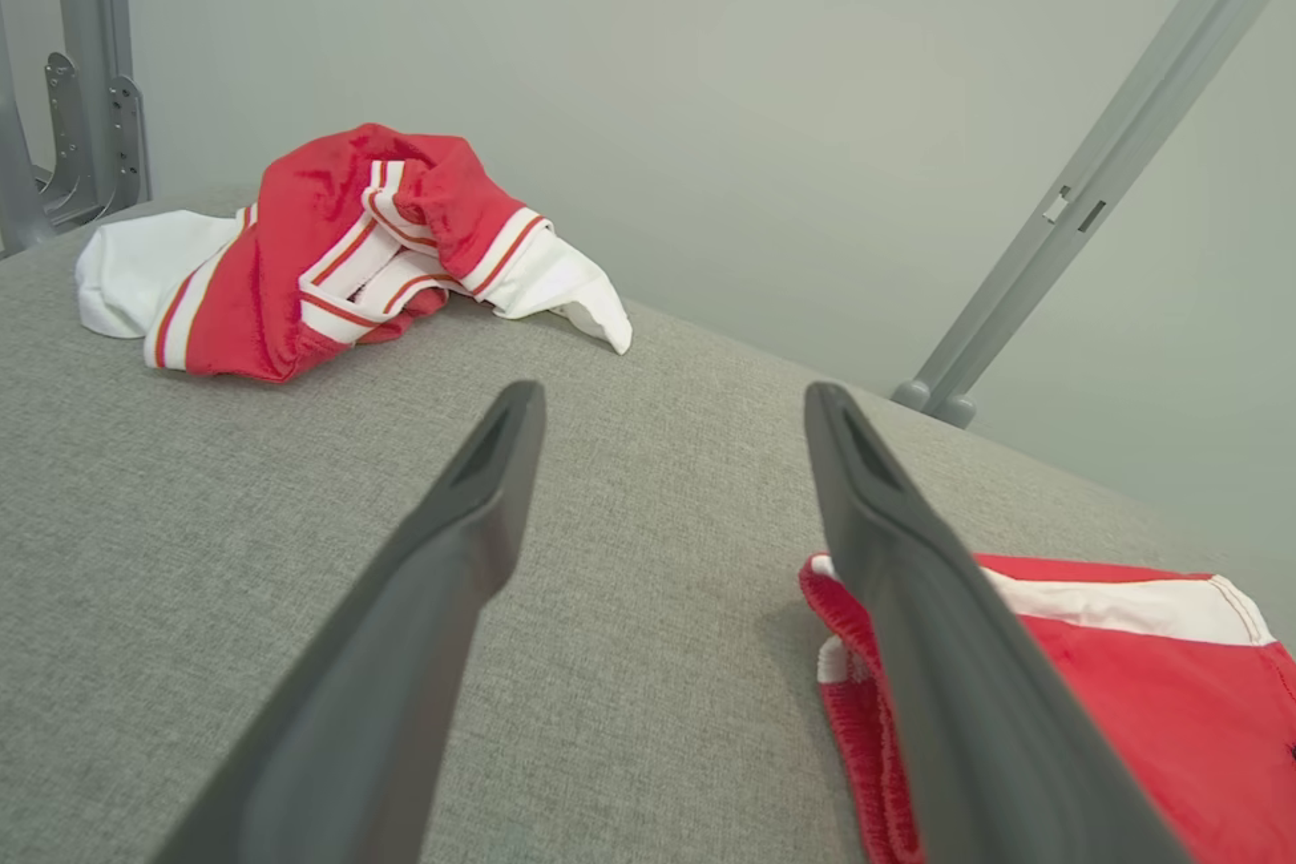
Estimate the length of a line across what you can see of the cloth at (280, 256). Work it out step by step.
True size ~ 21.9 cm
Edges: (75, 273), (556, 234)
Size in pixels = sqrt((556 - 75)**2 + (273 - 234)**2) = 483 px
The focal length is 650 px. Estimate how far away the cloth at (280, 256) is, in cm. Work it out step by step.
Distance = focal length * true size / size in pixels = 650 * 21.9 / 483 = 29.5 cm
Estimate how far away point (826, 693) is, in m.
0.229
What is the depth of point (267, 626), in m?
0.188
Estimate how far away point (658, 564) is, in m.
0.251
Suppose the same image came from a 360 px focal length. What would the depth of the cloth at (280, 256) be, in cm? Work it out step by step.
Distance = focal length * true size / size in pixels = 360 * 21.9 / 483 = 16.3 cm
